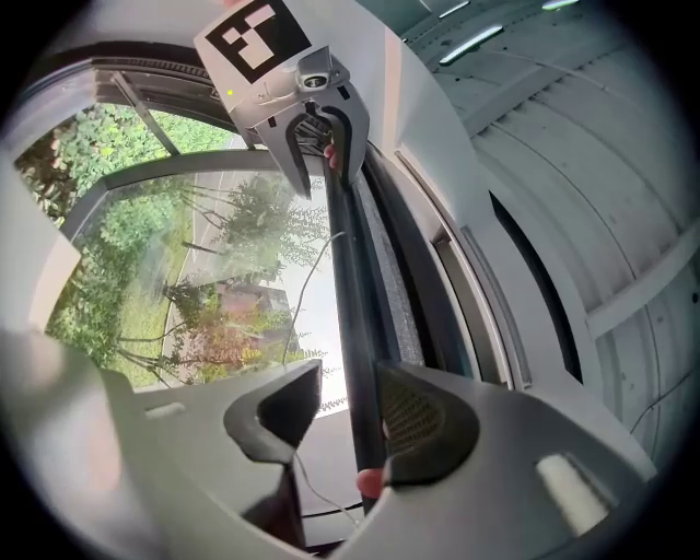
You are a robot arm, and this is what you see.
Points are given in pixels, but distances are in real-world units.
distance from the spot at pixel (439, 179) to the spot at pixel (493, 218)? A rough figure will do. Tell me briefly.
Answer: roughly 44 cm
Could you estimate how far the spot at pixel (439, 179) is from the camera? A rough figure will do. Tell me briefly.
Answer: About 48 cm.
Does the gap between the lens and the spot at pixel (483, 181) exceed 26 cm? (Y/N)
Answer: Y
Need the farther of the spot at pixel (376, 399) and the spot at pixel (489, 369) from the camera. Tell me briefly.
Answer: the spot at pixel (489, 369)
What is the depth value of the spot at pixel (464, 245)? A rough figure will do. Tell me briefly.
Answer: Around 24 cm.
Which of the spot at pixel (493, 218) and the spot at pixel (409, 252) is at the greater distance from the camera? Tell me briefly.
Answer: The spot at pixel (493, 218) is the more distant one.
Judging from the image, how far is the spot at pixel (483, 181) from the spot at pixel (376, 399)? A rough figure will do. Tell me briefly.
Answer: Straight line: 78 cm.
